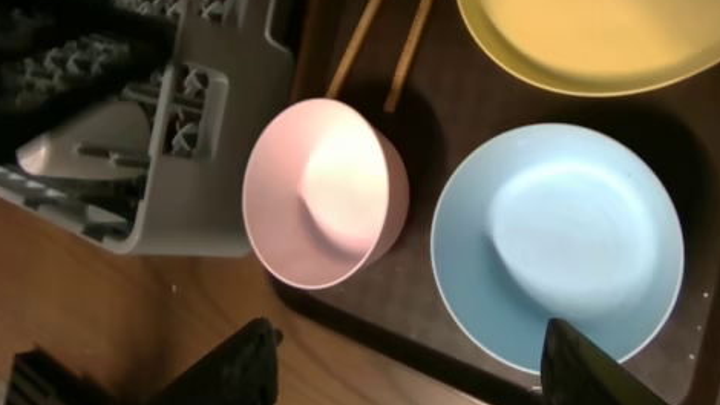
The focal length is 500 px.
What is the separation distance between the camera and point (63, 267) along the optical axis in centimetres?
57.9

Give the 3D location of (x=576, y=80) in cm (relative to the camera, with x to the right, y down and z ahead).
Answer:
(12.1, -6.8, 26.5)

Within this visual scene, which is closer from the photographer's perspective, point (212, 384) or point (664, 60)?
point (212, 384)

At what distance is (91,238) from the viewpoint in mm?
362

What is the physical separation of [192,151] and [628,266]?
11.19 inches

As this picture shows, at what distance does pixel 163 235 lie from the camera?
1.132 feet

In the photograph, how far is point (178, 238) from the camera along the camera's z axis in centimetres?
35.5

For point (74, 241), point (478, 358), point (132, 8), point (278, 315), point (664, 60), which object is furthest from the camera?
point (74, 241)

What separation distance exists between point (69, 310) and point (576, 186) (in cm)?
54.2

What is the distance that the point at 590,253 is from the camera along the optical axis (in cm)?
25.8

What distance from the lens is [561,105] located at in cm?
27.3

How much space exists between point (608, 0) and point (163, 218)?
0.305 m

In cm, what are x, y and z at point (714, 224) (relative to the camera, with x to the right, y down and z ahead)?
(17.4, 1.1, 22.9)

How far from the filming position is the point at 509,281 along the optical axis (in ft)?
0.926

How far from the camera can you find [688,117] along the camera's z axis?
9.30 inches

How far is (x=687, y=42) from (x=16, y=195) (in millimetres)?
496

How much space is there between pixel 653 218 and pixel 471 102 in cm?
12.6

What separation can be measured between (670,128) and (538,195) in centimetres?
7.6

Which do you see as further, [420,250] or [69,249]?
[69,249]

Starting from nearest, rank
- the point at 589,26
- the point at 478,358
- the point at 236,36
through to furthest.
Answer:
1. the point at 589,26
2. the point at 478,358
3. the point at 236,36

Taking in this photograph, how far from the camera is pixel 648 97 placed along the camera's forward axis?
24.7cm

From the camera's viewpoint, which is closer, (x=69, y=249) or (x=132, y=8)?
(x=132, y=8)

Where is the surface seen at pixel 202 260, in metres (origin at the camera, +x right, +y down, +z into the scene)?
(-0.135, 0.049, 0.447)
